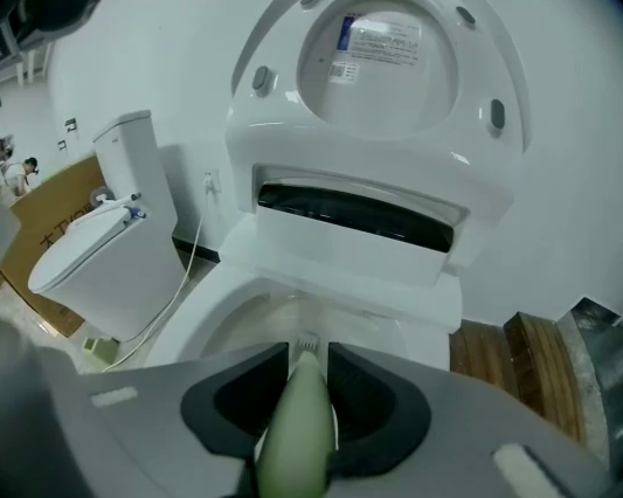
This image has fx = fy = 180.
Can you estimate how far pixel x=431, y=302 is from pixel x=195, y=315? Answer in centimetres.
About 33.4 centimetres.

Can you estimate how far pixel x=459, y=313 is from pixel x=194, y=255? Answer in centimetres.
About 103.9 centimetres.

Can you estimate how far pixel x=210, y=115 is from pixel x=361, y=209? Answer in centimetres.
About 51.4 centimetres.

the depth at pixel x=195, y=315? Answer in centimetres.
The depth is 21.2 centimetres.

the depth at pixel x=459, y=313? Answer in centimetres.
About 19.9 centimetres.

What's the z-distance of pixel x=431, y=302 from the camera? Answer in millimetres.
Approximately 214 millimetres.

